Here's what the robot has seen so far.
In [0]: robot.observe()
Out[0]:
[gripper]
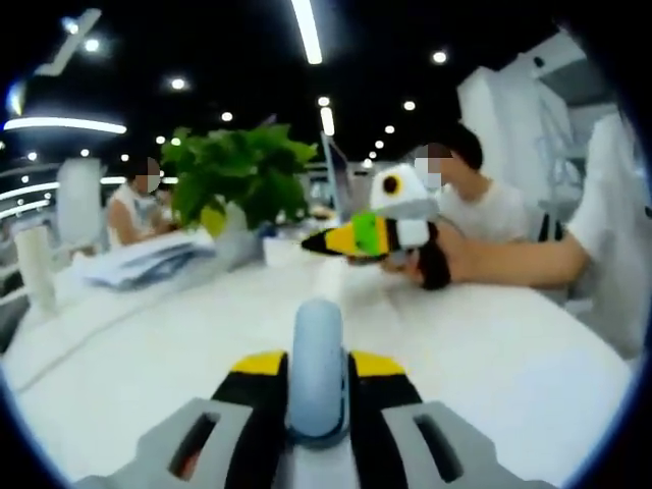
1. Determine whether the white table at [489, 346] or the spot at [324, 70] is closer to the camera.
the white table at [489, 346]
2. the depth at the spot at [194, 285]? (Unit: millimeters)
268 millimetres
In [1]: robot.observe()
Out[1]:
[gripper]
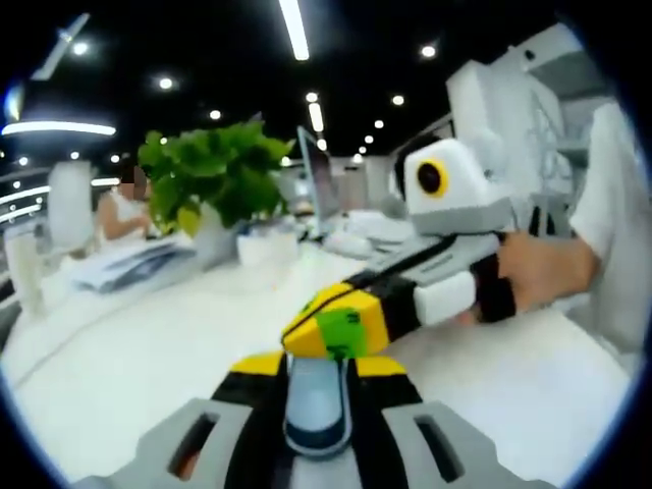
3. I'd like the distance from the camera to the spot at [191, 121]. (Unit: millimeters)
3190 millimetres
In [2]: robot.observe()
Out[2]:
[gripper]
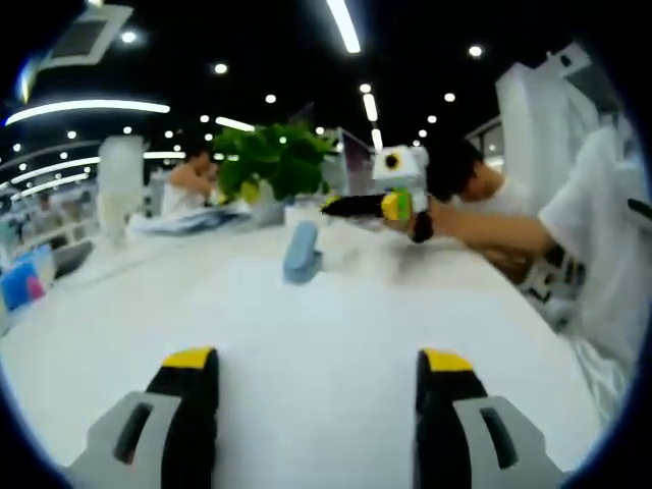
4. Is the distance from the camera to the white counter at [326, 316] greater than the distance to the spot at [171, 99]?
no
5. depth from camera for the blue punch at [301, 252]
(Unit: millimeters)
196 millimetres
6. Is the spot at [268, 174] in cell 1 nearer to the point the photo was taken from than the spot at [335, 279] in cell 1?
no
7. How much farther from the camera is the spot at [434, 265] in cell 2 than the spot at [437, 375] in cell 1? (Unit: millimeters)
163 millimetres
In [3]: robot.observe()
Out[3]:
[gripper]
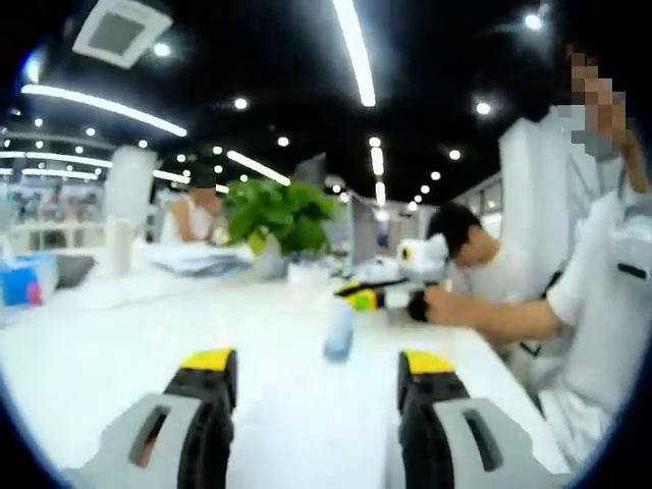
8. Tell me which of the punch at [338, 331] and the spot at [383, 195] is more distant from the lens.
the spot at [383, 195]
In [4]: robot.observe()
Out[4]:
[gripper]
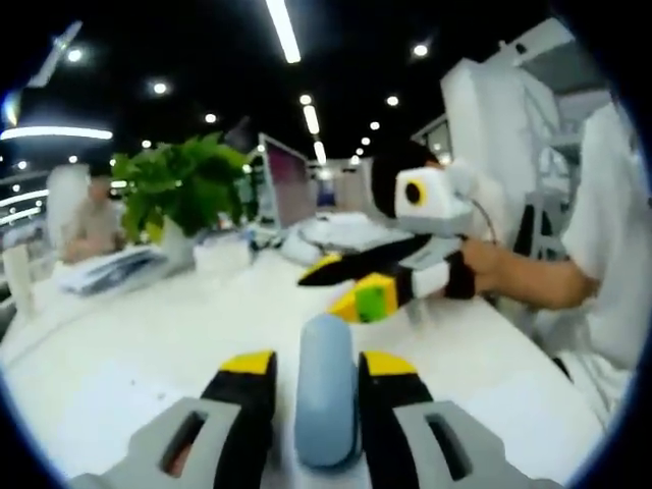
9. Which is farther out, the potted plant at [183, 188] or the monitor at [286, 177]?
the monitor
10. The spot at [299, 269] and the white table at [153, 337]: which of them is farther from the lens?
the spot at [299, 269]
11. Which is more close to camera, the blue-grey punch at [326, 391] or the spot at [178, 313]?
the blue-grey punch at [326, 391]
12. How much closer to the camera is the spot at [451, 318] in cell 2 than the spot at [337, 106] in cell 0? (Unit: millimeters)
3419 millimetres
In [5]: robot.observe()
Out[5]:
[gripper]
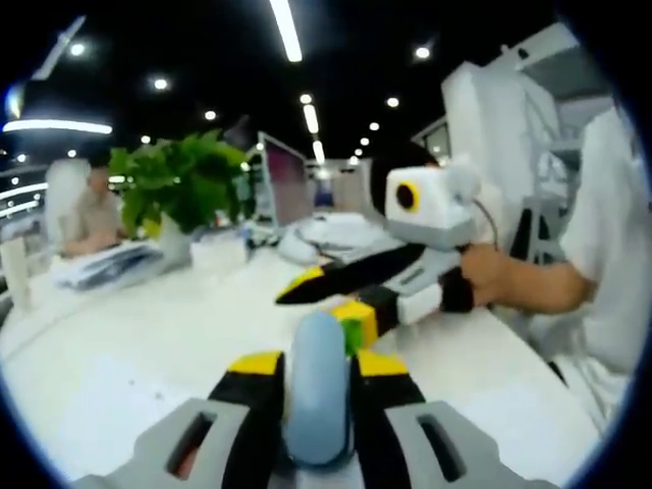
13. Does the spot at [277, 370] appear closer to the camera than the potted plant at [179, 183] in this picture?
yes
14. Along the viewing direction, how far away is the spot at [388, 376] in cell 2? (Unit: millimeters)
103 millimetres
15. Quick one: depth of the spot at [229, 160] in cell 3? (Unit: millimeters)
4941 millimetres
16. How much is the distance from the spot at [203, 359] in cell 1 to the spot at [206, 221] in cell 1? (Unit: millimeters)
275 millimetres
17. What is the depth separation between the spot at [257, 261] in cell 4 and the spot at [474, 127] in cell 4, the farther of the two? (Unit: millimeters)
1346 millimetres
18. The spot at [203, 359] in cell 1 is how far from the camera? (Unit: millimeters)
123 millimetres
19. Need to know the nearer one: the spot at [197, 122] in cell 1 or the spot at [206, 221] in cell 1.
the spot at [206, 221] in cell 1
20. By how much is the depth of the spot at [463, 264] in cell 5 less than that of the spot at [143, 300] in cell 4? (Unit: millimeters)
64 millimetres
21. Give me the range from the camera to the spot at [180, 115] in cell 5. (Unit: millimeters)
2924 millimetres
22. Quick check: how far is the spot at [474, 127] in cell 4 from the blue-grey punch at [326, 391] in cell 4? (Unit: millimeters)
2785 millimetres
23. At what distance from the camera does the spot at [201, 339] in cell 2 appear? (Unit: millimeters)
124 millimetres
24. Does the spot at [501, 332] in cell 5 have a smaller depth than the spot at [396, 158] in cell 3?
yes
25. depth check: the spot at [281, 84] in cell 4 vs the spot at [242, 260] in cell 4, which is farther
the spot at [281, 84] in cell 4
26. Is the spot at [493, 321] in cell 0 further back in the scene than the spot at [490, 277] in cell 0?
no
